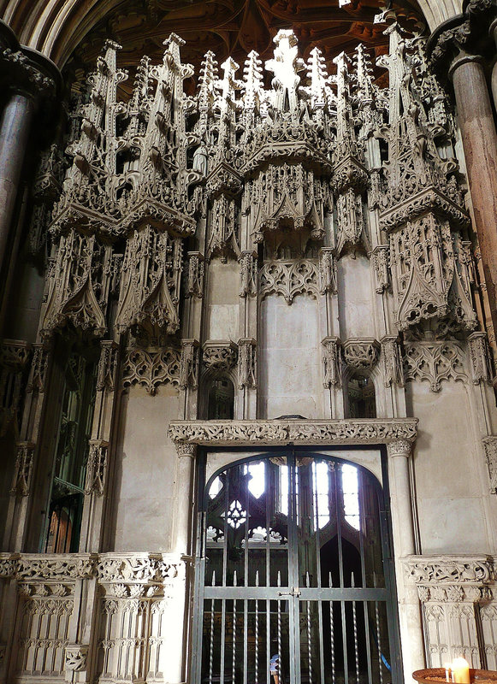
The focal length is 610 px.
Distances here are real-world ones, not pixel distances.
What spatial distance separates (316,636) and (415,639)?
5431mm

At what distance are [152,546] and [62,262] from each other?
4382 mm

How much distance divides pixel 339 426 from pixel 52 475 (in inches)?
162

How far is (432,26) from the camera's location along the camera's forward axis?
10.1 m

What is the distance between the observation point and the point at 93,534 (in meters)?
8.21

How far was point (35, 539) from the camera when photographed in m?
8.34

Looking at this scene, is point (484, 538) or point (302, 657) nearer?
point (484, 538)

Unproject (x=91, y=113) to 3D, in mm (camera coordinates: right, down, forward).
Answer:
(-2737, -3979, 10664)

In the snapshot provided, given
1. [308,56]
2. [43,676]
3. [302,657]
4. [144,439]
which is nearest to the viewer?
[43,676]

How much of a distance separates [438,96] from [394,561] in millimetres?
7650

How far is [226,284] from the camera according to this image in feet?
32.8

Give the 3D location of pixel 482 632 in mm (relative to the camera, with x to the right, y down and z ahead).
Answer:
(2782, 3460, 7305)

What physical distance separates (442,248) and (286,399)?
10.4 ft

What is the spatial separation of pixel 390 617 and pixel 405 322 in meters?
3.95

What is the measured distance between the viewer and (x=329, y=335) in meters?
9.16

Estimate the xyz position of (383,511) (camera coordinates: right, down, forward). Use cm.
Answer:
(184, 231, 833)

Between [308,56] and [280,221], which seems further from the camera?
[308,56]

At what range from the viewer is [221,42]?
44.9 ft

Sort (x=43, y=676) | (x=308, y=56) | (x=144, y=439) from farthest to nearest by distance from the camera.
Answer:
(x=308, y=56), (x=144, y=439), (x=43, y=676)

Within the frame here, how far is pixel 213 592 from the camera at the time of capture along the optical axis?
820 centimetres

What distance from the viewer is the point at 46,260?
31.8 ft

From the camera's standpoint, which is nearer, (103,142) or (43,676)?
(43,676)

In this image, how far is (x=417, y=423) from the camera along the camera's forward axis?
8.42m
